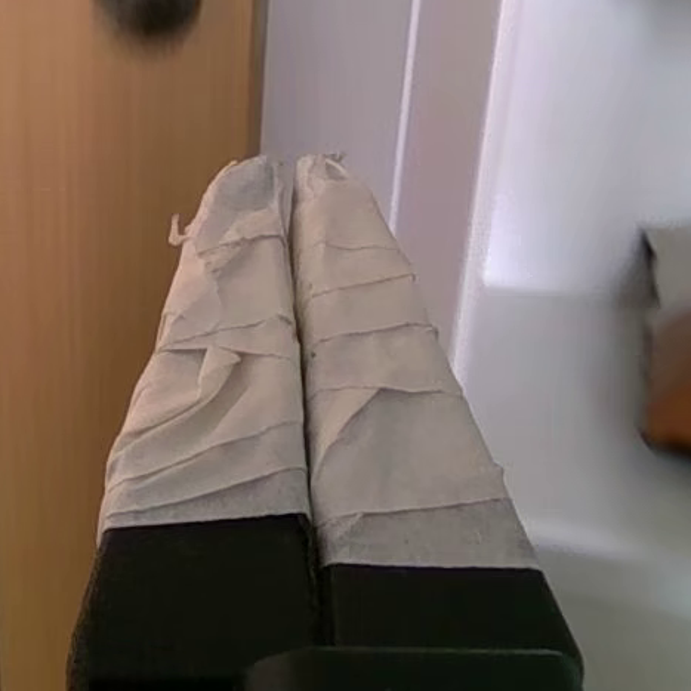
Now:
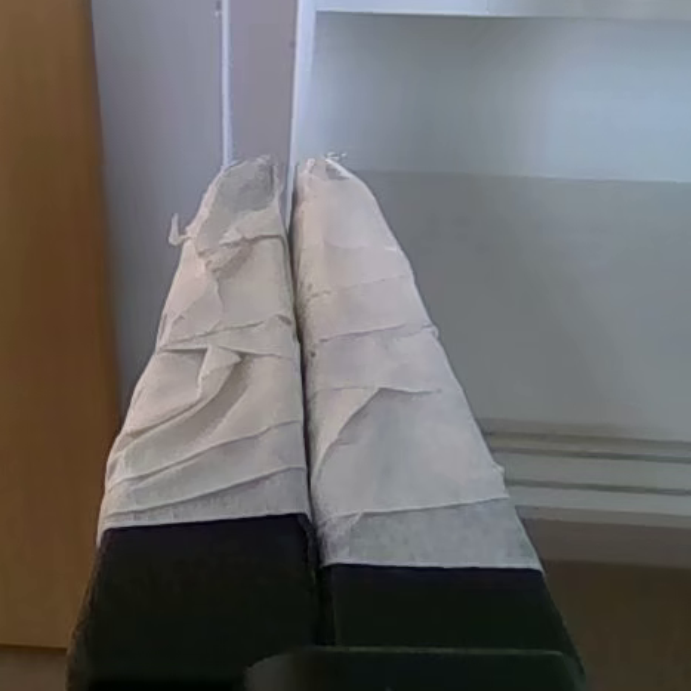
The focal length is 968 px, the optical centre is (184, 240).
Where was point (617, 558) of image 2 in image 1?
out of view
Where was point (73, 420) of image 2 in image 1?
out of view
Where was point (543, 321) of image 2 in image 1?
out of view
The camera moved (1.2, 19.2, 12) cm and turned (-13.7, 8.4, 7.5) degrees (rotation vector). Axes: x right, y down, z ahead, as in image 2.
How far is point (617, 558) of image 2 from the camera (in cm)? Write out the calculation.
Match in image 1: out of view, so can't triangulate
Estimated depth ≈ 97.9 cm
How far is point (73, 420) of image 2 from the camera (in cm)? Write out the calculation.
Match in image 1: out of view, so can't triangulate
Estimated depth ≈ 70.9 cm
